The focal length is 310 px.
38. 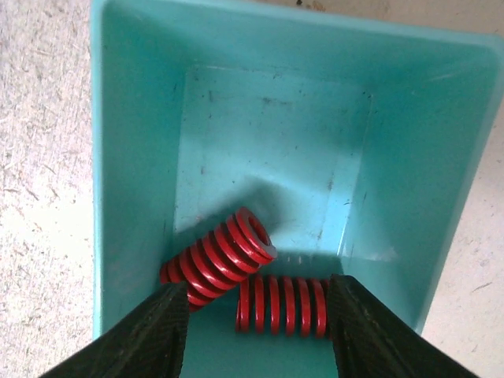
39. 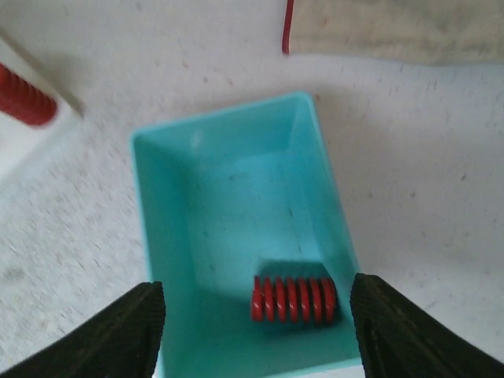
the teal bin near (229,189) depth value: 0.23 m
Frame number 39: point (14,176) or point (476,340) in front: Point (476,340)
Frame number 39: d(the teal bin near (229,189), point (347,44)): 0.15 m
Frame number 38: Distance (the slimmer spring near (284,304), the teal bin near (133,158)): 0.10 m
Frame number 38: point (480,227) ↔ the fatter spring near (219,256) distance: 0.14 m
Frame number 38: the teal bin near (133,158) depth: 0.11 m
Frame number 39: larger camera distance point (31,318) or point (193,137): Point (31,318)
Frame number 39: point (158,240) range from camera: 0.17 m
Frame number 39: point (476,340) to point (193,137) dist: 0.23 m
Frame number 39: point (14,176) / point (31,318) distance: 0.11 m
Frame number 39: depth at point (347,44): 0.24 m
